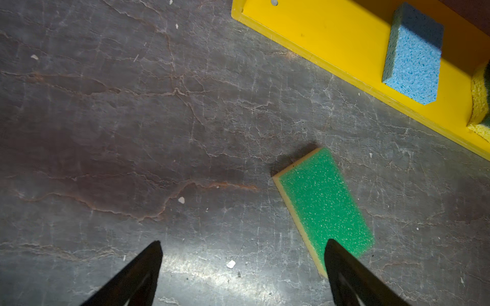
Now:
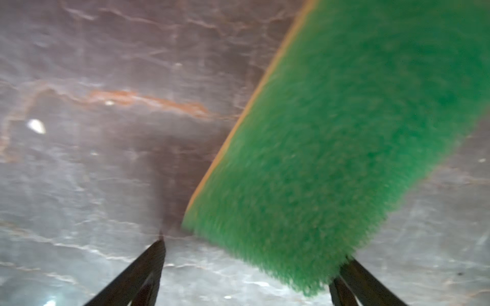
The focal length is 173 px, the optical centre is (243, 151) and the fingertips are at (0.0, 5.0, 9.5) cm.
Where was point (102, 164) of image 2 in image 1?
[210, 216]
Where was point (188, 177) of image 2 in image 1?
[249, 218]
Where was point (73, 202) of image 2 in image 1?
[189, 240]
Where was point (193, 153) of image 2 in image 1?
[252, 206]
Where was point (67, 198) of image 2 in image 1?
[187, 238]
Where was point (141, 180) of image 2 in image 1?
[227, 223]
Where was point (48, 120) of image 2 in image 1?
[188, 196]
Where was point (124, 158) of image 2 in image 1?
[220, 212]
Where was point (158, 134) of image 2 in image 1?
[237, 199]
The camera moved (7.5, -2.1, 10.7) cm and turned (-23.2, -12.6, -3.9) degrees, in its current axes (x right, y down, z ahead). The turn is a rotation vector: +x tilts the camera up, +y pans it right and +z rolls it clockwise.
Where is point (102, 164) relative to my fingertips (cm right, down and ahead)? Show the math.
Match in image 1: (210, 216)
Lens distortion: small
With the camera's turn undone = (210, 216) rotated by (23.2, 12.6, 3.9) degrees = (248, 142)
Parallax in x = 248 - 102 = 146 px
Pixels from centre = 248 - 243 = 5 px
Depth = (focal length · move right - pixels from centre · move ahead) / parallax = (173 · 7.5 - 5 · 10.7) / 146 = (1297.5 - 53.5) / 146 = 1244 / 146 = 8.5 cm
Right of the camera = (x - centre x) · depth / focal length = (102 - 243) · 8.5 / 173 = -6.9 cm
Down from the camera = (y - centre y) · depth / focal length = (164 - 151) · 8.5 / 173 = 0.6 cm
From the fingertips = (right, down, depth) - fingertips = (-6.9, 0.6, 8.5) - (0.0, 5.0, 9.5) = (-6.9, -4.4, -1.0) cm
Between the fingers? no
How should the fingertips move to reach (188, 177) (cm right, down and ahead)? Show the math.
Match in image 1: (249, 218)
Lens distortion: small
With the camera's turn undone = (249, 218) rotated by (23.2, 12.6, 3.9) degrees = (285, 147)
Parallax in x = 285 - 188 = 97 px
Pixels from centre = 285 - 243 = 42 px
Depth = (focal length · move right - pixels from centre · move ahead) / parallax = (173 · 7.5 - 42 · 10.7) / 97 = (1297.5 - 449.4) / 97 = 848.1 / 97 = 8.7 cm
Right of the camera = (x - centre x) · depth / focal length = (188 - 243) · 8.7 / 173 = -2.8 cm
Down from the camera = (y - centre y) · depth / focal length = (177 - 151) · 8.7 / 173 = 1.3 cm
From the fingertips = (right, down, depth) - fingertips = (-2.8, 1.3, 8.7) - (0.0, 5.0, 9.5) = (-2.8, -3.7, -0.8) cm
Between the fingers? no
